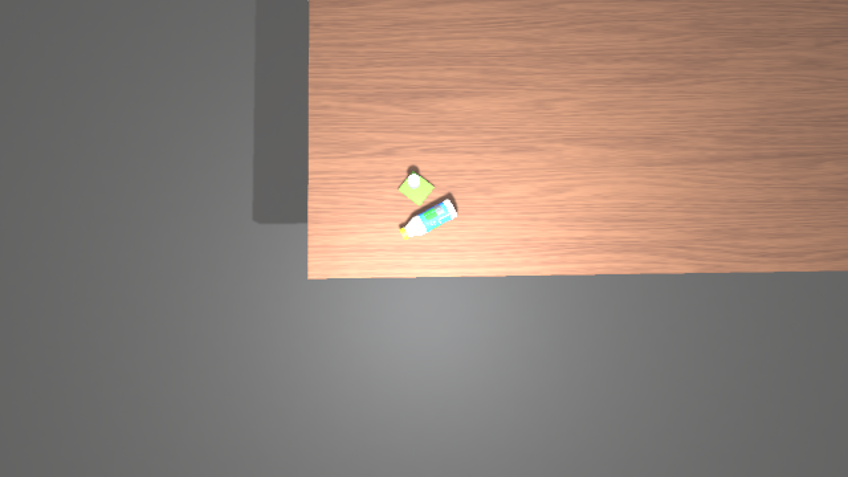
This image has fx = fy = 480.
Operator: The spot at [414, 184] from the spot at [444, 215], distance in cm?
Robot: ~10.5 centimetres
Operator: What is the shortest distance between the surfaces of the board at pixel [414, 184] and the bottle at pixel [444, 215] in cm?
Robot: ~2.2 centimetres
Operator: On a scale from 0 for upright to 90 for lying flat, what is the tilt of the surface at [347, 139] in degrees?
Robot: ~90°
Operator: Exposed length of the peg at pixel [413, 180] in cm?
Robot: ~3.2 centimetres
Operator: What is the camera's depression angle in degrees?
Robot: ~85°
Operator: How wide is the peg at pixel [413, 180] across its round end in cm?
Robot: ~3.0 centimetres
